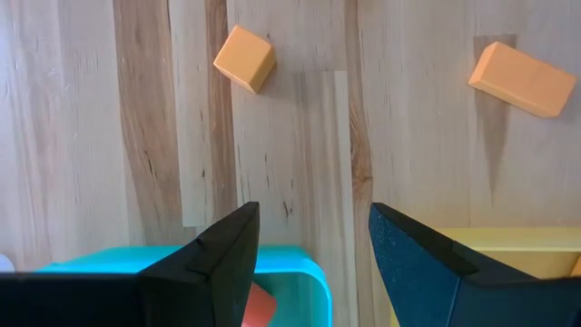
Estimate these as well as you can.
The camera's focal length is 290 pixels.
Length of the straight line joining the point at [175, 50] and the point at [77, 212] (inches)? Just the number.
5.9
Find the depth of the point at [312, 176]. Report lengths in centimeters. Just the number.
22.5
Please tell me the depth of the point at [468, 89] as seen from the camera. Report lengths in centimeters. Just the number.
21.8
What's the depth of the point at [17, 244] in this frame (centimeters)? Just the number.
23.5
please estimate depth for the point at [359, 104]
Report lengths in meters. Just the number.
0.222
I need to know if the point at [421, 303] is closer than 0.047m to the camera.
no
